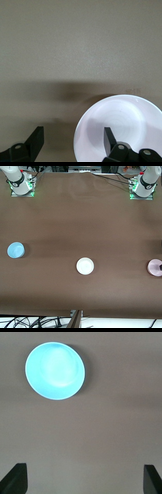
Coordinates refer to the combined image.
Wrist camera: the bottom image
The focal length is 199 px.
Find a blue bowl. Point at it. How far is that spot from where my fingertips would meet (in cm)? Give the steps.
Where the fingertips would meet: pixel (87, 469), depth ~ 16.4 cm
Blue bowl: pixel (55, 371), depth ~ 44.3 cm
Forward = object depth - fingertip depth = 44.3 - 16.4 = 27.9 cm
Right of the fingertips ~ -8.9 cm
Down from the fingertips ~ -11.7 cm
Distance = sqrt(forward**2 + right**2 + down**2) = sqrt(27.9**2 + (-8.9)**2 + (-11.7)**2) = 31.5 cm
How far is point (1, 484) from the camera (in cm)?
11.9
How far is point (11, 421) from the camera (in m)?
0.495
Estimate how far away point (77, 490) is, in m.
0.586
